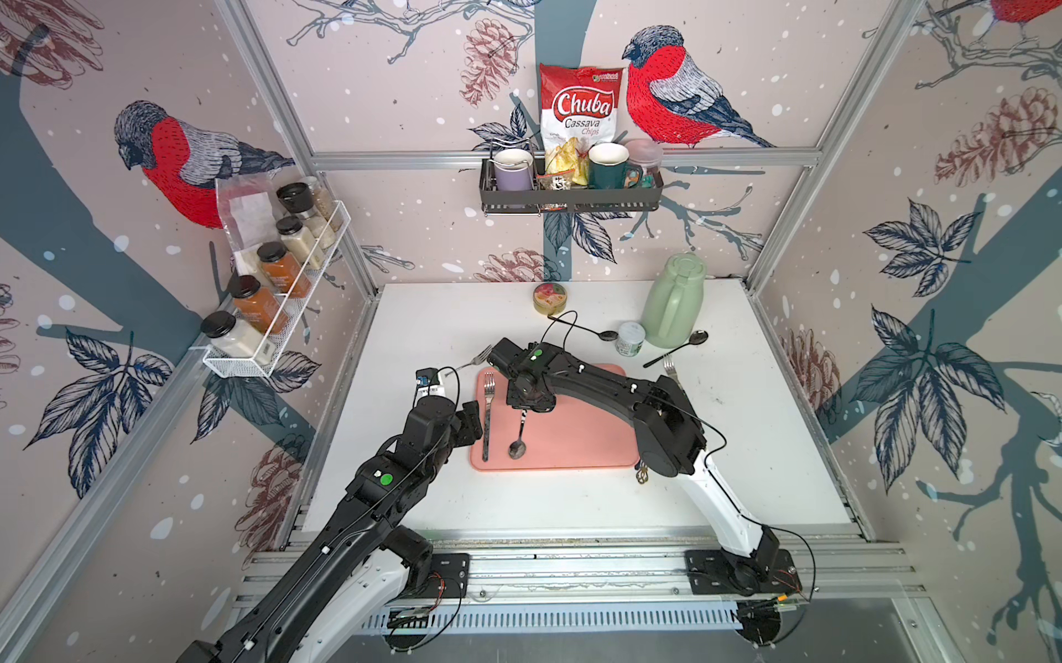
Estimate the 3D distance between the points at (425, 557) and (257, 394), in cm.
46.4
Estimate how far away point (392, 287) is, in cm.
124.7
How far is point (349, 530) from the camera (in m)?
0.480
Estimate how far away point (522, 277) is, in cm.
126.5
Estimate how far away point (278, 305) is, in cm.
70.3
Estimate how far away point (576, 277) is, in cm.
126.5
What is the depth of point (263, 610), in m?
0.423
